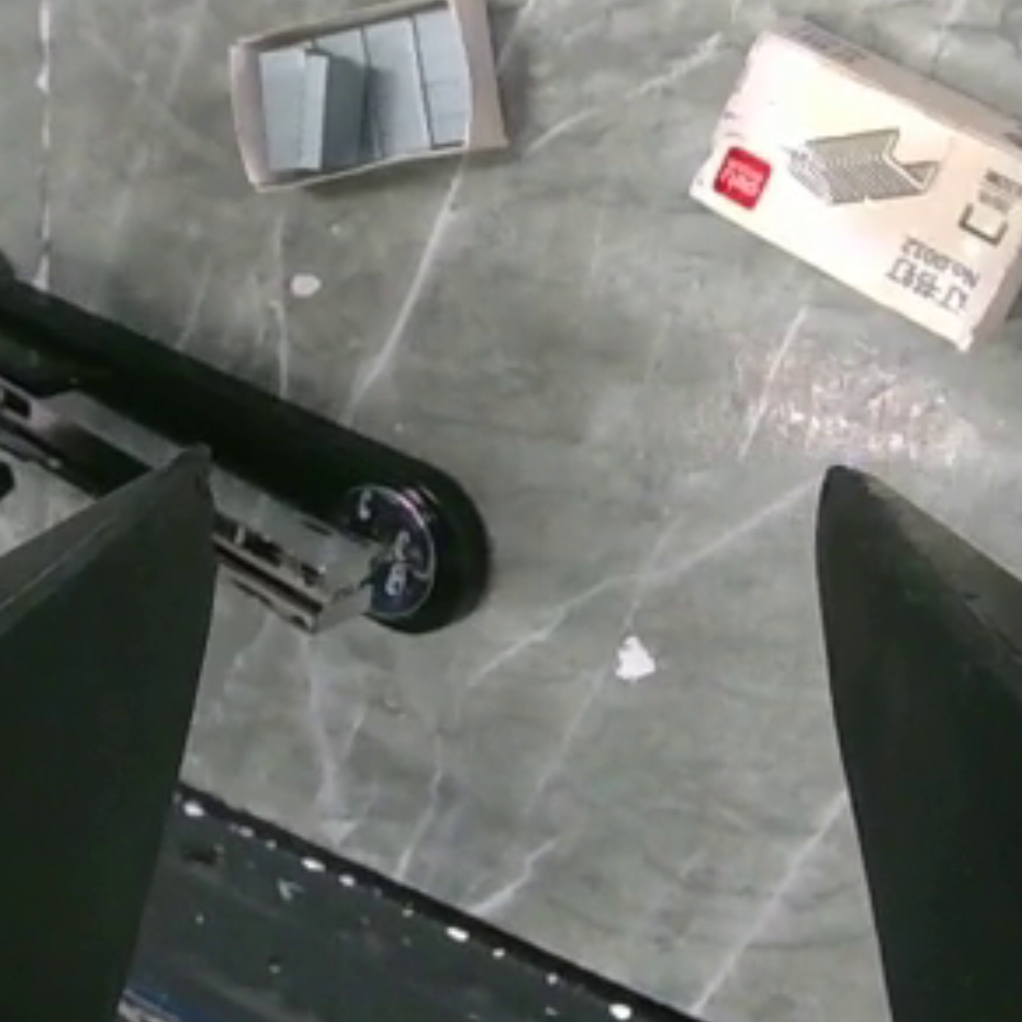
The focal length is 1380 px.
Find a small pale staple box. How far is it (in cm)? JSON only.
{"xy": [887, 176], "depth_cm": 21.7}
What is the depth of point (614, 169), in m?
0.259
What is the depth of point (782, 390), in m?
0.249
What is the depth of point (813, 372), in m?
0.245
